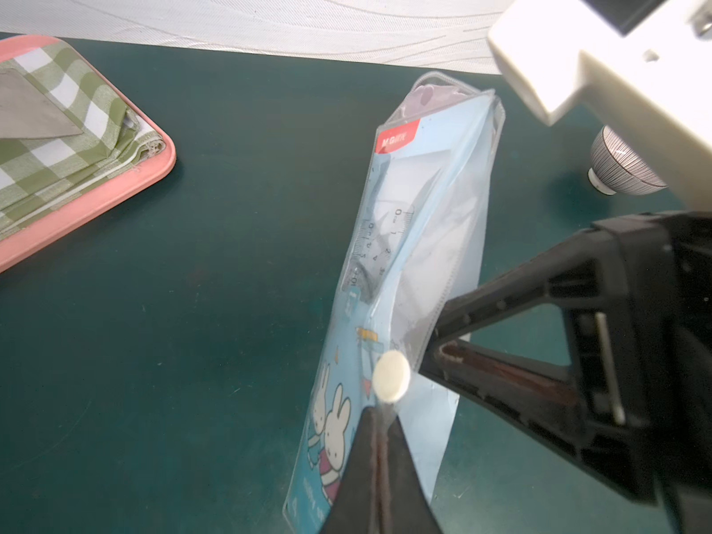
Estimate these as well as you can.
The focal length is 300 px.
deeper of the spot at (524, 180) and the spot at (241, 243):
The spot at (524, 180).
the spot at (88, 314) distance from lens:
0.242 m.
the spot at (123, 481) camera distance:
0.207 m.
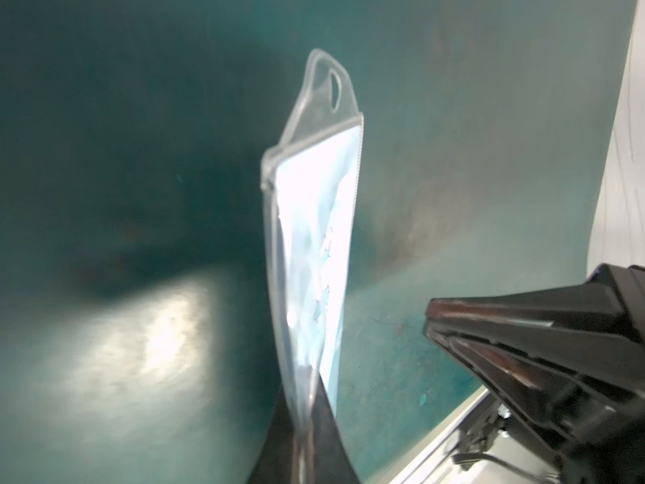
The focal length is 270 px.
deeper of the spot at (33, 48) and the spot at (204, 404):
The spot at (204, 404).
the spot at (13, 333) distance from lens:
0.087 m.
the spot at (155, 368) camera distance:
0.119 m.
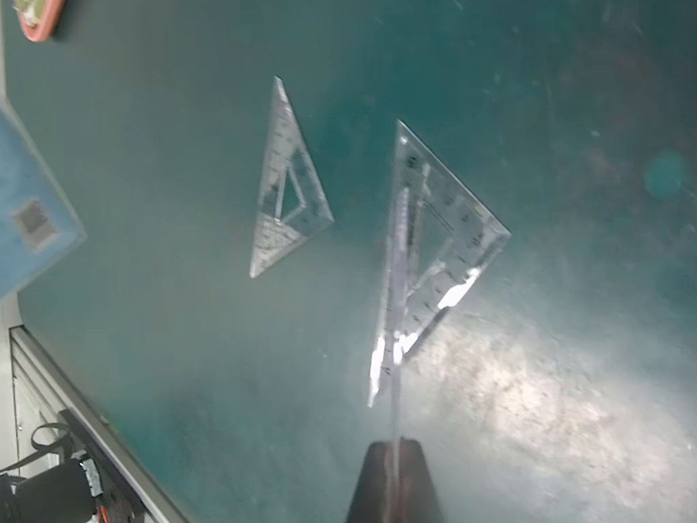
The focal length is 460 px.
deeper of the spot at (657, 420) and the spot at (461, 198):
The spot at (461, 198).
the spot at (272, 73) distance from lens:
0.269 m.
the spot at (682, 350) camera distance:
0.153 m.
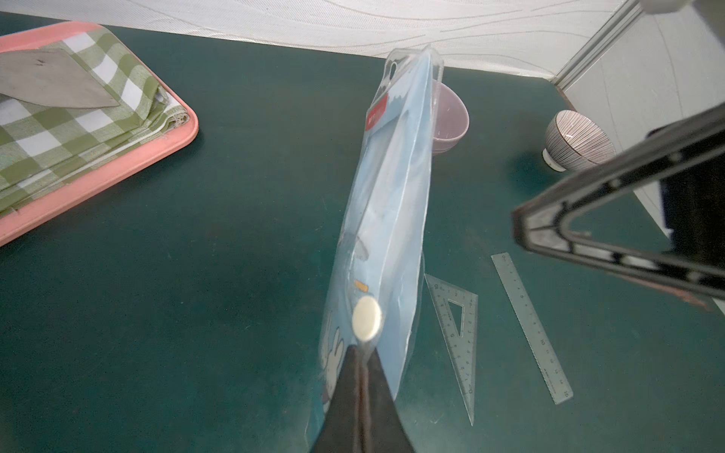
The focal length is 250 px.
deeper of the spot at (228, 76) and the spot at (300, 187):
The spot at (228, 76).
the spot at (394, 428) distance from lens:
0.061 m.
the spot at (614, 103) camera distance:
0.542 m.
